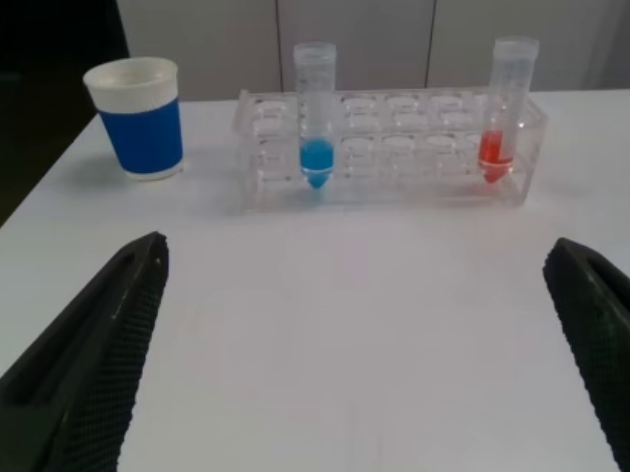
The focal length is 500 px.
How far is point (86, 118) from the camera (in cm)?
249.2
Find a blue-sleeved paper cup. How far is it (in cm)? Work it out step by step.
Pixel: (132, 123)
Edges: (129, 58), (137, 179)
Size in the image = √((137 - 129)² + (179 - 58)²) = 121 px
Real size ≈ 10.8 cm
Distance from the camera = focal length · real size / size in the image = 500 · 10.8 / 121 = 44.6 cm
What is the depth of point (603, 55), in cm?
105.6
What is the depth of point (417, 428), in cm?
25.7
